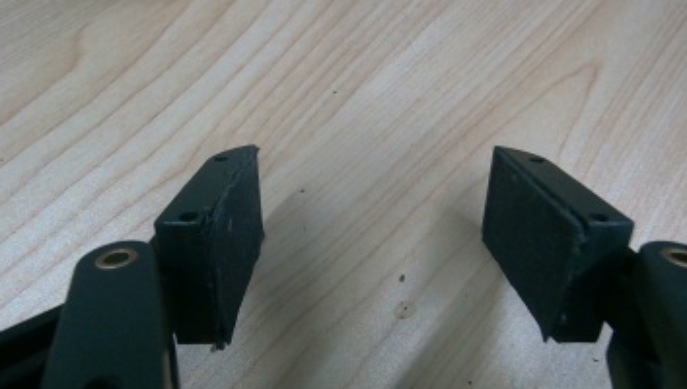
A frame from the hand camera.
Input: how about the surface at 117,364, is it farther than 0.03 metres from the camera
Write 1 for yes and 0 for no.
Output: 1
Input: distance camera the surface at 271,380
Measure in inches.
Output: Approximately 3.6 inches
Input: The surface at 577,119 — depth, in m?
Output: Approximately 0.122 metres
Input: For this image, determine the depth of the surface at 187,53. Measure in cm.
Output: Approximately 13.1 centimetres
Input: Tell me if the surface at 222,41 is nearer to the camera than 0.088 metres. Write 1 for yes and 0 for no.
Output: 0
